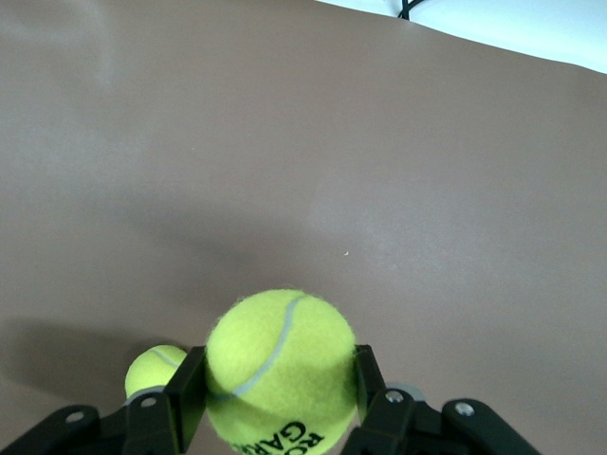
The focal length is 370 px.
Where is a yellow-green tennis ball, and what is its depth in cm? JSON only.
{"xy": [281, 383], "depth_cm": 12.3}
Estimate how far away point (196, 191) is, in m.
0.415
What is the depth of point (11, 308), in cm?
42.6
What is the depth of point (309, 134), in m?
0.408
